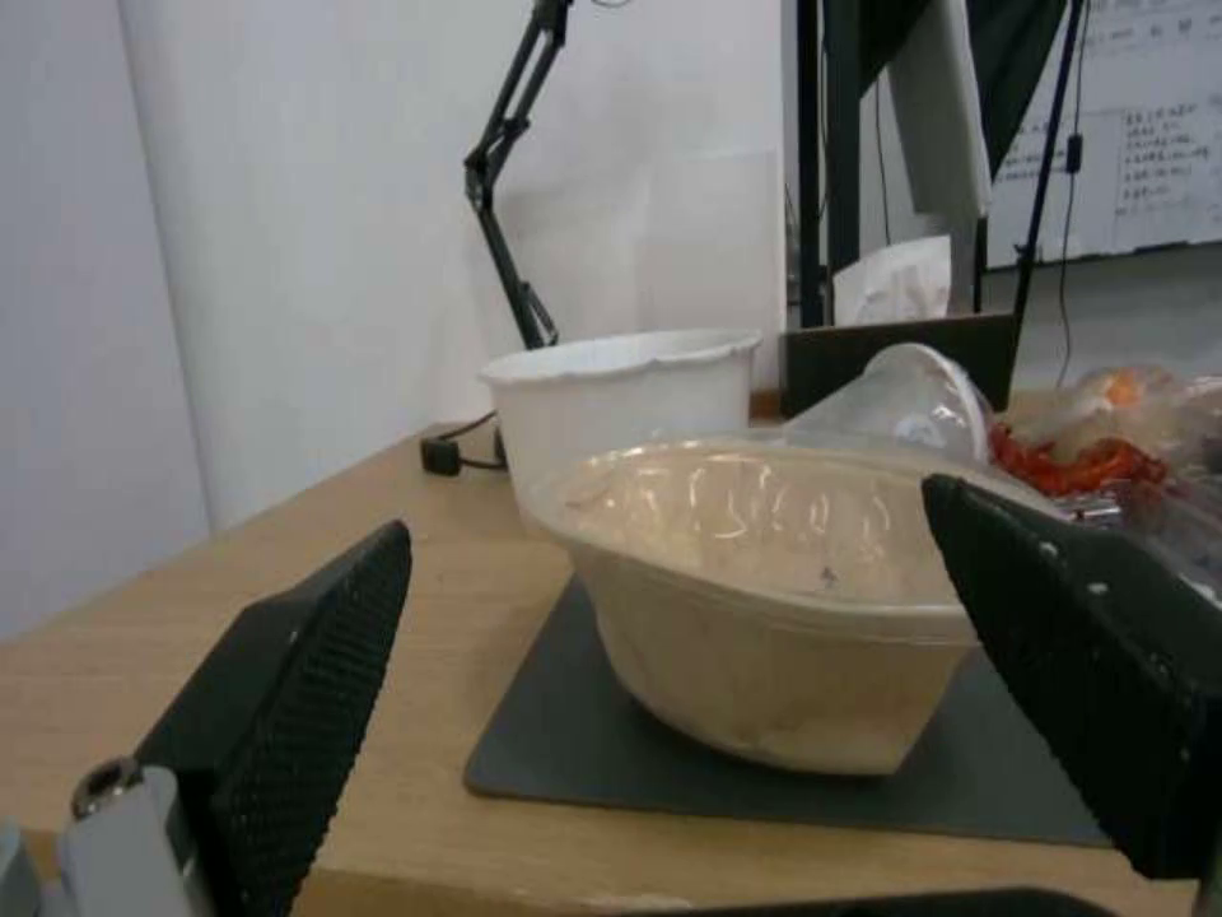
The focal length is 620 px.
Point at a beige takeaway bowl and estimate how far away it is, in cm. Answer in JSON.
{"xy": [778, 609], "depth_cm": 17.0}
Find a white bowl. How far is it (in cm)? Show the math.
Pixel: (579, 399)
Endpoints: (503, 436), (749, 364)
Size in the image = sqrt((749 - 503)^2 + (436 - 364)^2) = 256 px
Actual size ≈ 18.2 cm
Distance from the camera = focal length * actual size / size in the image = 620 * 18.2 / 256 = 44.1 cm
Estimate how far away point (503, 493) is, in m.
0.559
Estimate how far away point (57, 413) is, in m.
0.743
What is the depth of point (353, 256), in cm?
86.5
